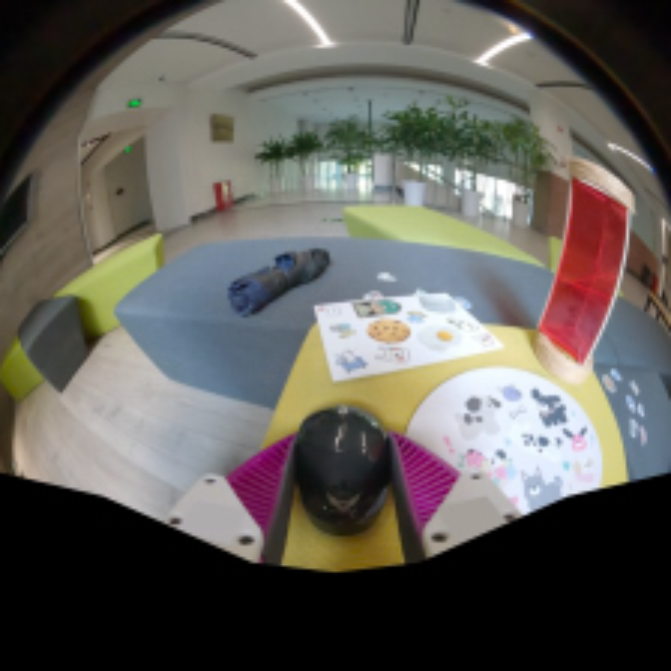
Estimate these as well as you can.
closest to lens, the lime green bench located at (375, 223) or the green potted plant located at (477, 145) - The lime green bench.
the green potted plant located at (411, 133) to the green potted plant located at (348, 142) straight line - 2.468 m.
